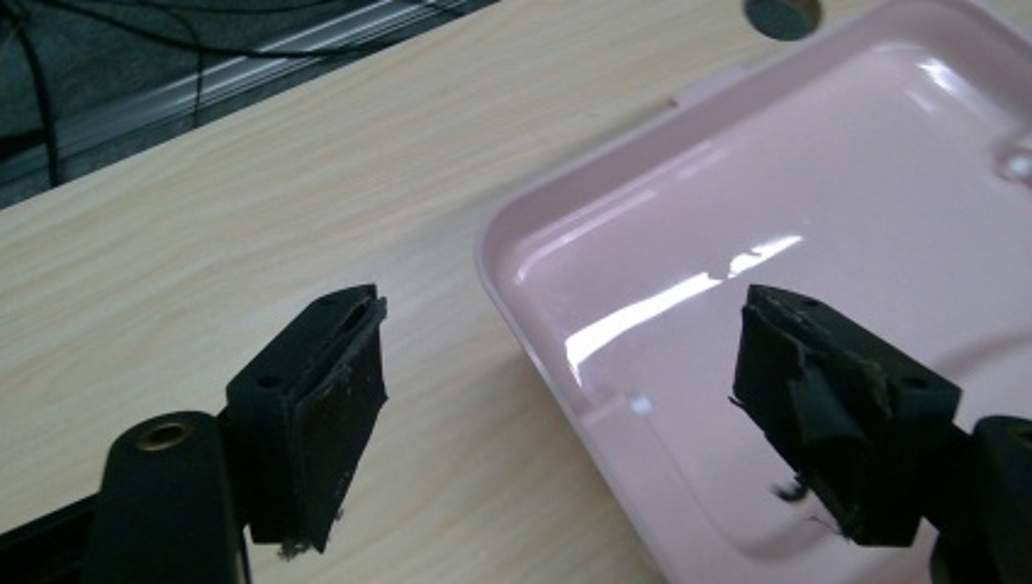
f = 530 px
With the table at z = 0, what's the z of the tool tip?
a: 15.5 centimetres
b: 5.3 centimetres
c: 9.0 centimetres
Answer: a: 15.5 centimetres
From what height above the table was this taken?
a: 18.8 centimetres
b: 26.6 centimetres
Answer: b: 26.6 centimetres
